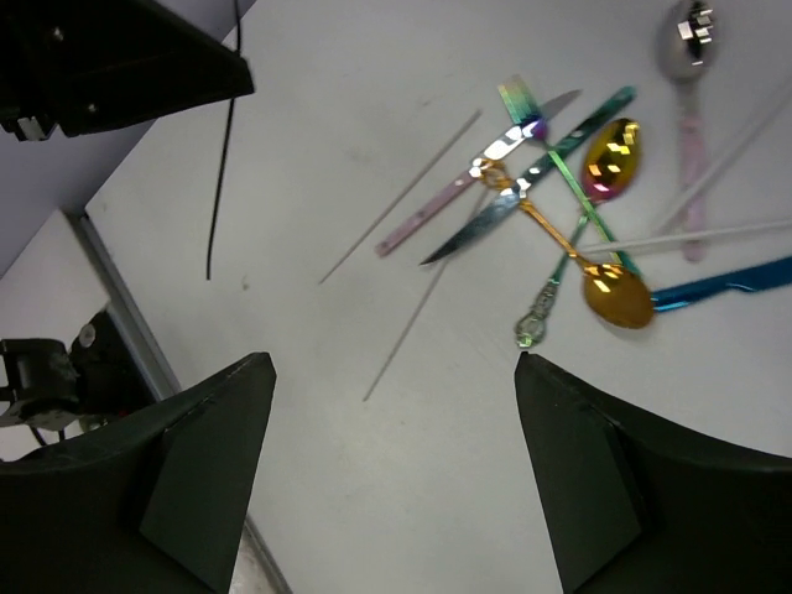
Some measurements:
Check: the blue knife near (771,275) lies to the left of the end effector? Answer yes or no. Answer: no
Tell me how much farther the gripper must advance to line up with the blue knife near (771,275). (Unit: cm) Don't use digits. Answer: sixteen centimetres
